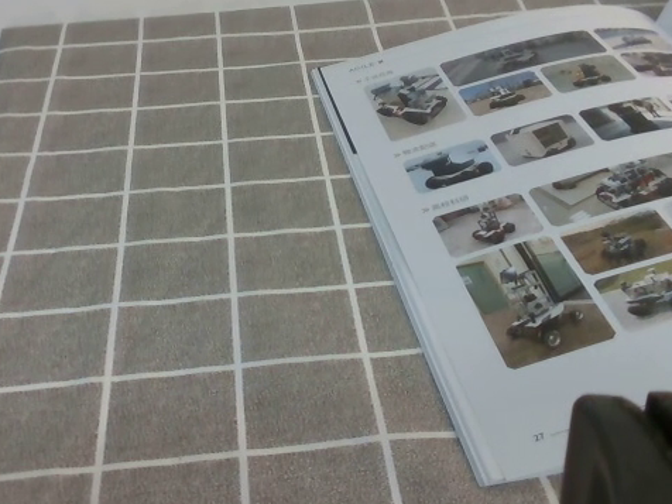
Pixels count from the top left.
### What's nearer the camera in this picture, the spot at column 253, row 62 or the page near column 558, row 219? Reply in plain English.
The nearer to the camera, of the spot at column 253, row 62 and the page near column 558, row 219, is the page near column 558, row 219.

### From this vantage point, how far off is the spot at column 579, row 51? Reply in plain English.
In this image, the depth of the spot at column 579, row 51 is roughly 19.2 inches.

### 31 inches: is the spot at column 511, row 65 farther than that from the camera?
No

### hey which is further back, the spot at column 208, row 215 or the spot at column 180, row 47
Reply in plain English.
Of the spot at column 208, row 215 and the spot at column 180, row 47, the more remote from the camera is the spot at column 180, row 47.

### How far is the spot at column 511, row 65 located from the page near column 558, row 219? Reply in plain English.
Taking depth into account, the spot at column 511, row 65 and the page near column 558, row 219 are 5.4 inches apart.

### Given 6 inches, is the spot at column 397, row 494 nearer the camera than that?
No

